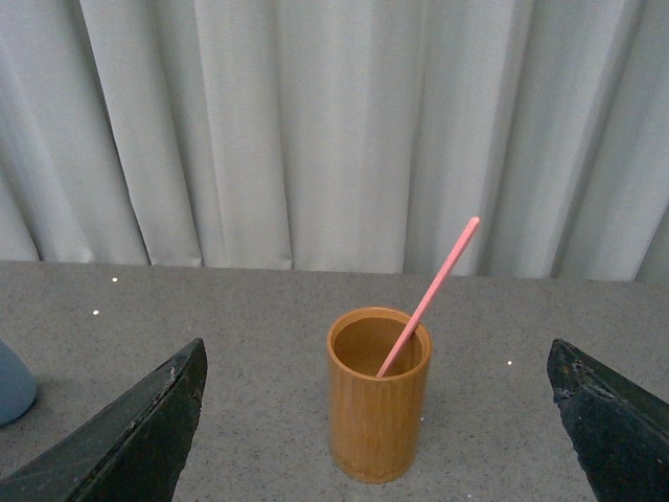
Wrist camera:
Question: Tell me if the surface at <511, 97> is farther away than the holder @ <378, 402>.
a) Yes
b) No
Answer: a

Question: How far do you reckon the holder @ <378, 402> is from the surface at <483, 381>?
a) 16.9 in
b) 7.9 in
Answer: b

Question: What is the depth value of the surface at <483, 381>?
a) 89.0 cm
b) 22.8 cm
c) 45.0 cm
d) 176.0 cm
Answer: c

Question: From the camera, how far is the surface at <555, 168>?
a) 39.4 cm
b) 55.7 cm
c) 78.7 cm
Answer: b

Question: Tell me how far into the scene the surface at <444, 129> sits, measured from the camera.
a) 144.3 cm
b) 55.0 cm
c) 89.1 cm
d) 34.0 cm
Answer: b

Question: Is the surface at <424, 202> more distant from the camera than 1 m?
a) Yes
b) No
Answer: b

